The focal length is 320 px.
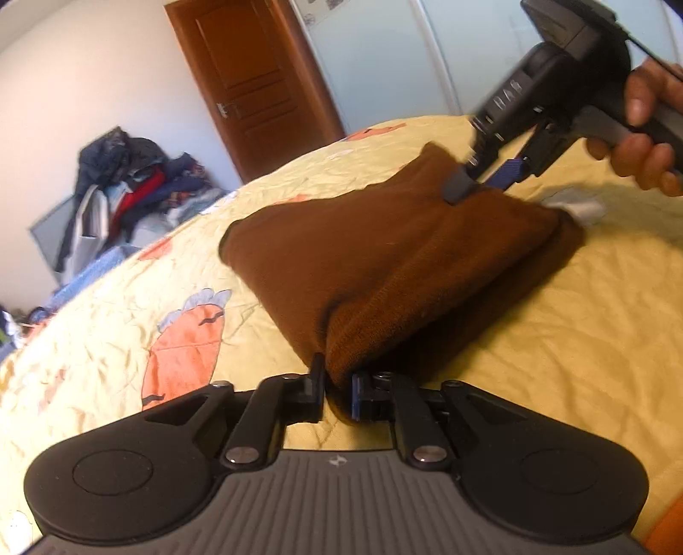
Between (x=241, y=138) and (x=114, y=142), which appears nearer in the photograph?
(x=114, y=142)

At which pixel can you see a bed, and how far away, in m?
[576, 342], 0.127 m

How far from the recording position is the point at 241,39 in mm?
1929

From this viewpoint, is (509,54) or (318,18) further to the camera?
(318,18)

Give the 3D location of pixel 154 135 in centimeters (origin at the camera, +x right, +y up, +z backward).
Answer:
(-136.7, 111.8, -191.8)

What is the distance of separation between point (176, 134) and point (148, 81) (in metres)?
0.52

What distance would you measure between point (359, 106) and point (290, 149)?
51.84 inches

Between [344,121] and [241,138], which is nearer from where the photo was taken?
[344,121]

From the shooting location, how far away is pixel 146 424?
6.4cm

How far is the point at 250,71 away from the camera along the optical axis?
2.08 metres

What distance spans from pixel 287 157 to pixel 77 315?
232.6cm

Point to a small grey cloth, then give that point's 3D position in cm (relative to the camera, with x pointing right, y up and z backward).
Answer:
[585,207], at (21.1, 6.5, -20.4)

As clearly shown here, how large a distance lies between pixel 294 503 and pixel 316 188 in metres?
0.49

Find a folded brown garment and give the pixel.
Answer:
[384,265]

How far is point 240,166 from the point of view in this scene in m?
2.34

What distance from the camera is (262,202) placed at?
0.55 m

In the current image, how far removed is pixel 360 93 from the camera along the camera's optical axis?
49.16 inches

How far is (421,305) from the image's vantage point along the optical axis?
0.14m

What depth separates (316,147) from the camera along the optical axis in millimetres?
2605

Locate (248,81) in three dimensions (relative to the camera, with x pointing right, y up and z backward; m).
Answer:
(-0.710, 1.629, -2.112)
